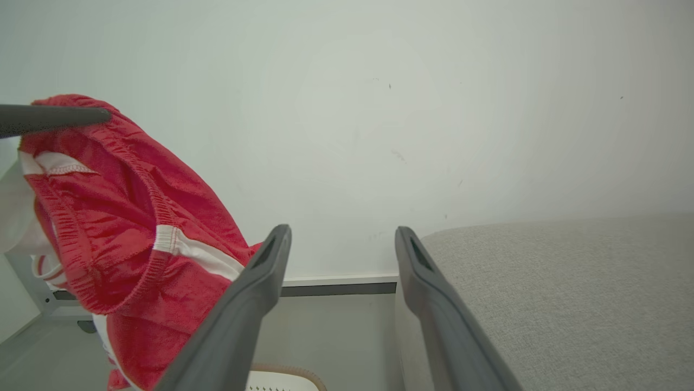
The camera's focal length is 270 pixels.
Q: Note to self: check how much farther pixel [328, 284] is from the camera than pixel [409, 188]. Round it.
A: 12 cm
Q: Camera-to-pixel [578, 288] range? Round it.
A: 29 cm
Q: Camera-to-pixel [192, 13] range? Round it.
A: 56 cm
Q: Give me the direct distance from pixel [272, 31] to pixel [192, 13]. Round it.
A: 18 cm
Q: What's the z-distance of pixel [109, 54] from the camera? Round it.
A: 60 cm
Q: Is pixel [367, 190] in excess of 100 cm from the lens?
A: no
